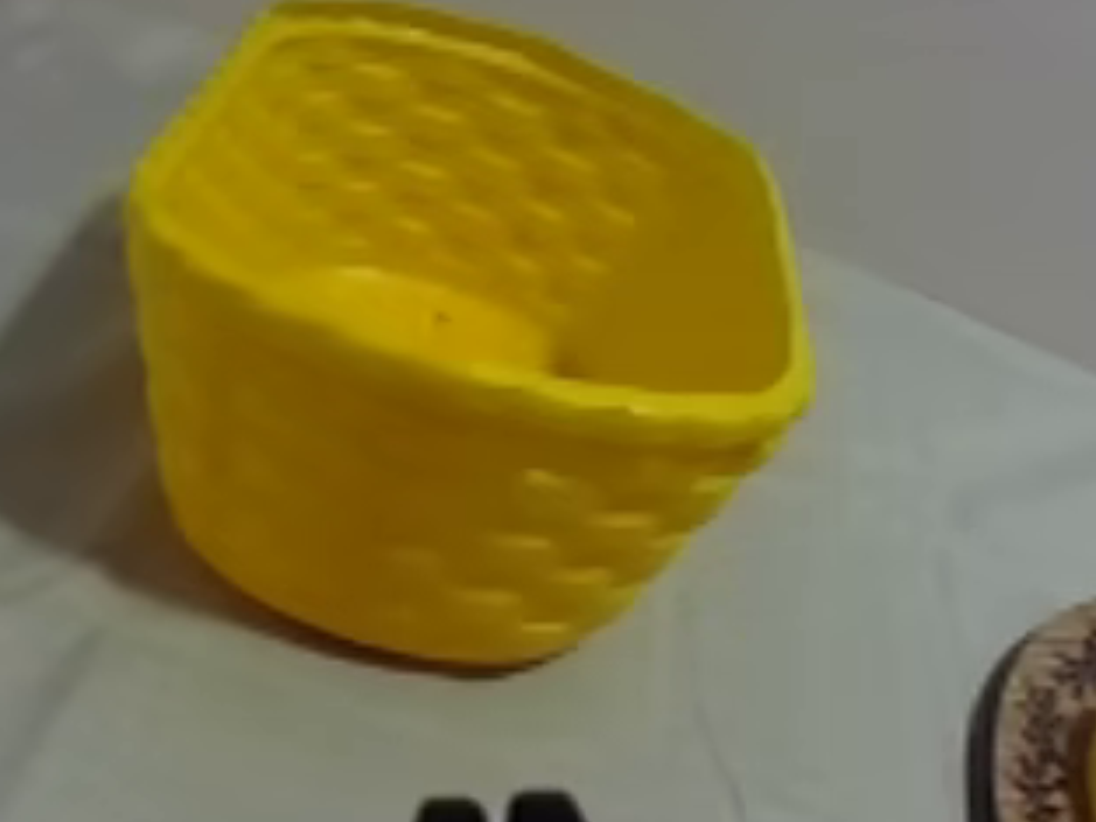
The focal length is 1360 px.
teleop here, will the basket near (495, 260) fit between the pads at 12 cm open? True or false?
false
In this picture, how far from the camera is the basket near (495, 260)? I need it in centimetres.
approximately 53.3 cm
